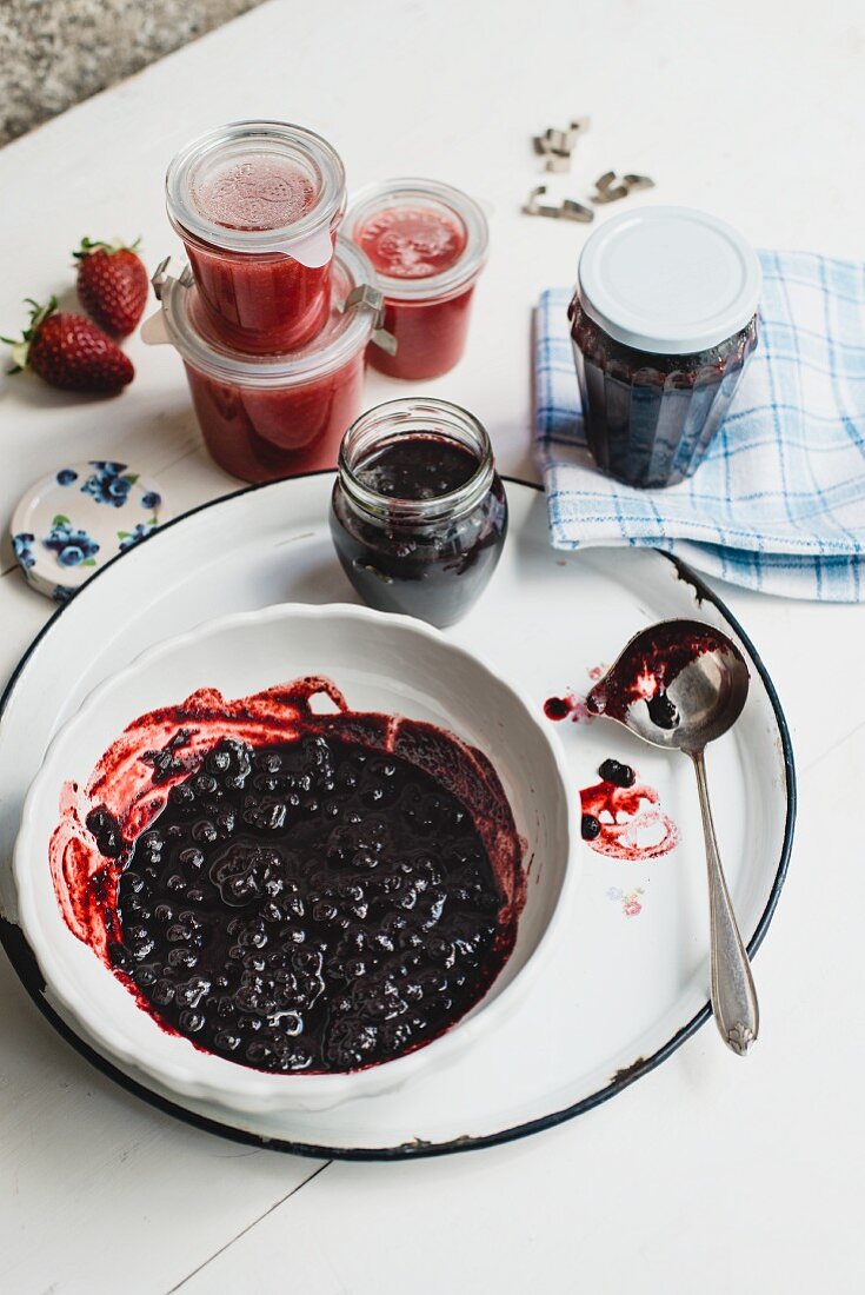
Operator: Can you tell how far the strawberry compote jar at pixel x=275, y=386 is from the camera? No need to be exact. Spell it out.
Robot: Seven hundred seventeen millimetres
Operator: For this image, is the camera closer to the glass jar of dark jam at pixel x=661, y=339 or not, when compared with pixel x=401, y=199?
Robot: Yes
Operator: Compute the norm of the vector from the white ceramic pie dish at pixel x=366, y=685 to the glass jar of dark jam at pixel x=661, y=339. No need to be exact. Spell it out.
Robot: One hundred sixty-eight millimetres
